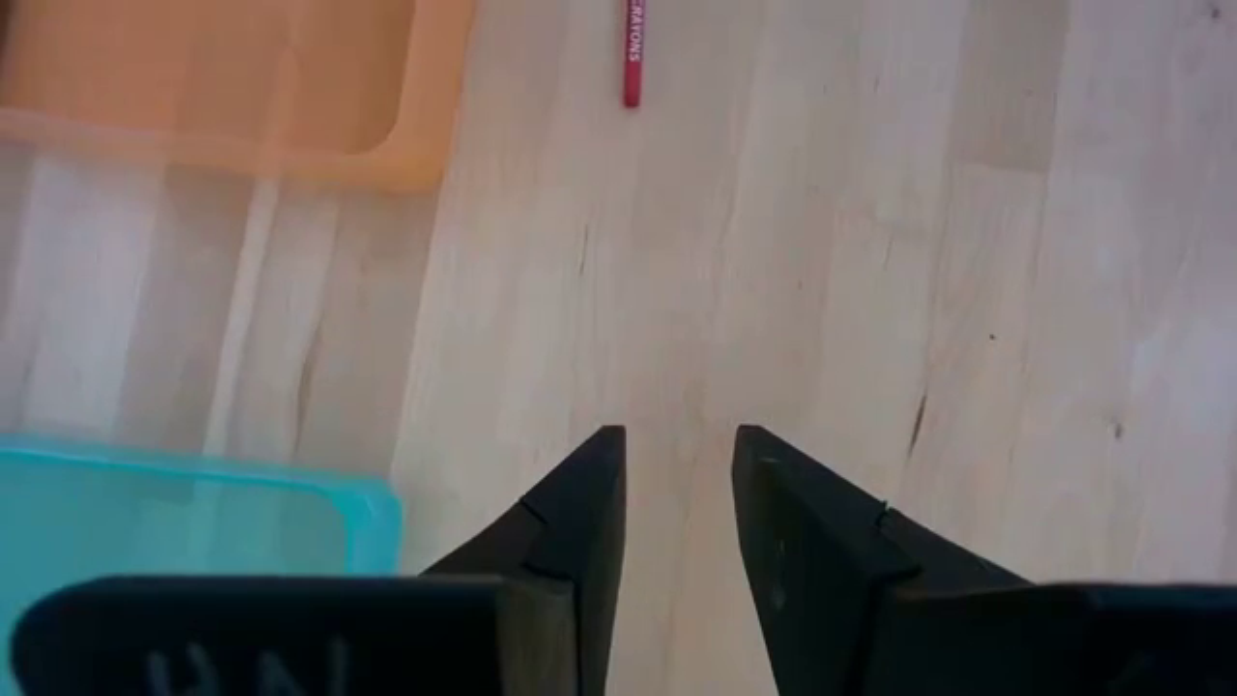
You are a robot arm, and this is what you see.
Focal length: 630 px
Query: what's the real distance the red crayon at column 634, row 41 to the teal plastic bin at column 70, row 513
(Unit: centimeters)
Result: Somewhere around 35.8 centimeters.
